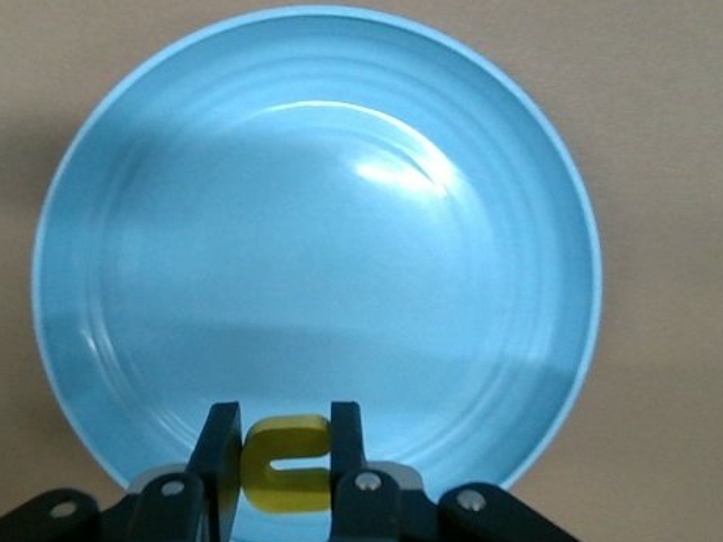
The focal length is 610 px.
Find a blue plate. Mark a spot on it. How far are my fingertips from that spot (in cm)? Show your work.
Where the fingertips would meet: at (285, 433), depth ≈ 16.4 cm
Blue plate: at (316, 210), depth ≈ 22.4 cm
Ahead = object depth - fingertip depth = 22.4 - 16.4 = 6.0 cm
Right of the fingertips ≈ 0.8 cm
Down from the fingertips ≈ -6.1 cm
Distance = sqrt(ahead^2 + right^2 + down^2) = sqrt(6.0^2 + 0.8^2 + (-6.1)^2) = 8.6 cm
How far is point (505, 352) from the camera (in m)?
0.227
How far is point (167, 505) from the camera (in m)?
0.110
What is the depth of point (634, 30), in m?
0.222
